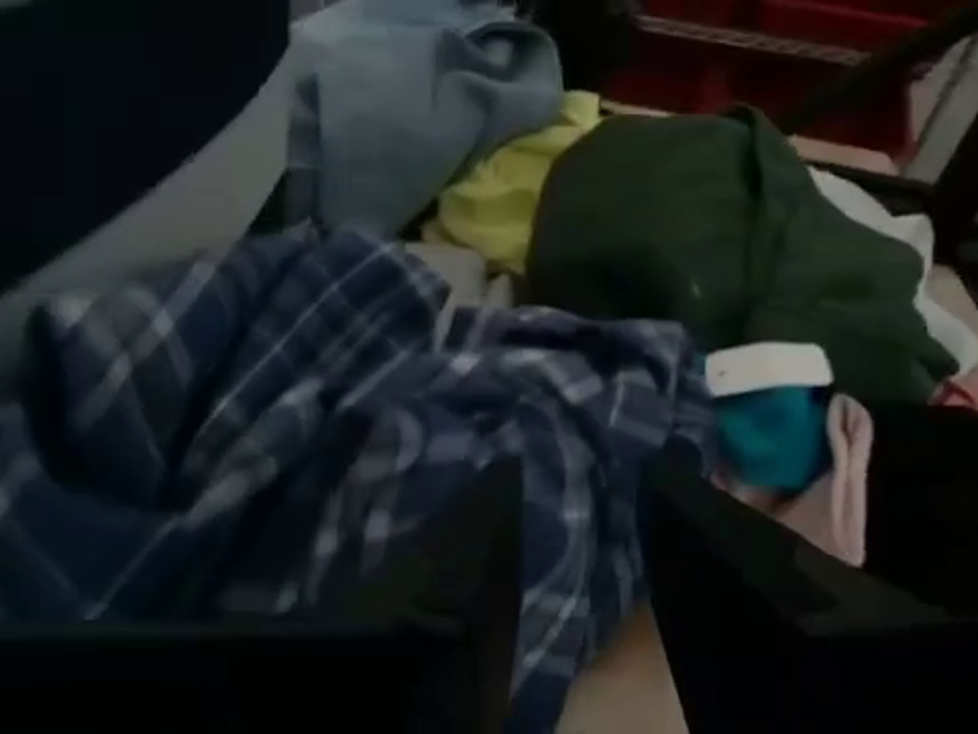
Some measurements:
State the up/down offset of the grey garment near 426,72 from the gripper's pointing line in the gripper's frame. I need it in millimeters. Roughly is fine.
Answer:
94 up
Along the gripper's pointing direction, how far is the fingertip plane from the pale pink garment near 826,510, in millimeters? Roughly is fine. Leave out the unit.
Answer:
133
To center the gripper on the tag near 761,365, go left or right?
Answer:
right
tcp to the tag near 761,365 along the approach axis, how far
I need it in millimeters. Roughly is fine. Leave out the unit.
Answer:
177
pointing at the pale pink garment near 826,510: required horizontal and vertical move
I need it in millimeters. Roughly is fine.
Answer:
110 right, then 86 down
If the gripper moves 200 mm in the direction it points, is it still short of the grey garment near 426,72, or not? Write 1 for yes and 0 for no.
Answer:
1
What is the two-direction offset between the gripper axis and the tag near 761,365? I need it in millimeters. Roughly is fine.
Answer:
93 right, then 40 down
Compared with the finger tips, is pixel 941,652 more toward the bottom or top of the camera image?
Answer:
bottom
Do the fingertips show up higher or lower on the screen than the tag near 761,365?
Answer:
lower
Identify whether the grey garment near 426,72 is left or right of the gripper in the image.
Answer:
left
